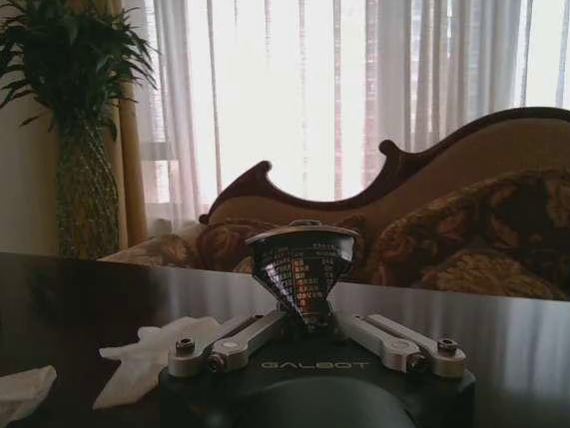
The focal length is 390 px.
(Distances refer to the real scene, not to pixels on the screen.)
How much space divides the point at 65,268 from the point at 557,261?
1295 millimetres

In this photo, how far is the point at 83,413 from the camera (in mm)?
246

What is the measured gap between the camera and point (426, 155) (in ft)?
5.091

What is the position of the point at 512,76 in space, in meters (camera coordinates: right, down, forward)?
(1.139, -0.691, 1.943)

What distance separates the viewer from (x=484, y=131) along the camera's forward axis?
4.786 feet

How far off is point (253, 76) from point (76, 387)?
225.5 cm

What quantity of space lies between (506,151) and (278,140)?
1275 millimetres

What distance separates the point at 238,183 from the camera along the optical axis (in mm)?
1823

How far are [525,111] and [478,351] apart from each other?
1.409 m

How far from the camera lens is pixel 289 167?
234.6cm

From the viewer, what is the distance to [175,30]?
2445 millimetres

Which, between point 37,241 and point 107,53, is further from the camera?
point 37,241

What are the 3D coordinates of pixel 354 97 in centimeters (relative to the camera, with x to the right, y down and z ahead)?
(38.8, -65.0, 216.8)

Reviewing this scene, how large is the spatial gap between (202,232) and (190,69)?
4.263 feet

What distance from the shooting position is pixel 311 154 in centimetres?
229.3

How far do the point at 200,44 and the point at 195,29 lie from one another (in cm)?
9.6

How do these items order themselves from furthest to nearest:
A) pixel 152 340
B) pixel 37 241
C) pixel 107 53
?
pixel 37 241, pixel 107 53, pixel 152 340

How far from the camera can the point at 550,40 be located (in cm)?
186.9

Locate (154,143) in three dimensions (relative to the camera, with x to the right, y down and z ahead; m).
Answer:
(-0.894, -0.487, 2.662)

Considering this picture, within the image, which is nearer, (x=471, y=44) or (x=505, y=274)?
(x=505, y=274)

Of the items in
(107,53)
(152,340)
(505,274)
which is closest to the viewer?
(152,340)

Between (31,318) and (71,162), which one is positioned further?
(71,162)

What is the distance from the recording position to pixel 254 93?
2336 mm
